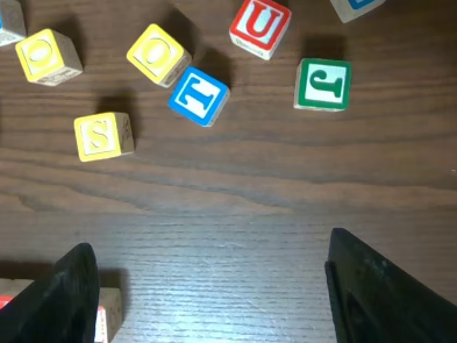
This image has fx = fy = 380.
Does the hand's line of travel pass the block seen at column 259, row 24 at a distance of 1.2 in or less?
no
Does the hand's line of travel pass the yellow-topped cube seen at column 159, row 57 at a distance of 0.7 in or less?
no
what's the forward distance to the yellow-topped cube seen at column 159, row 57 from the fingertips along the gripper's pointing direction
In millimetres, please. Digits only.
174
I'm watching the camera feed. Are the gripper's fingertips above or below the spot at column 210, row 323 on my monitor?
above
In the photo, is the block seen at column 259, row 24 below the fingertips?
no
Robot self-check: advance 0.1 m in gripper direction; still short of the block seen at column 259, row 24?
yes
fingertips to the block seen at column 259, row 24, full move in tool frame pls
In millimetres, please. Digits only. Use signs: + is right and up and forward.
(36, 34, 173)
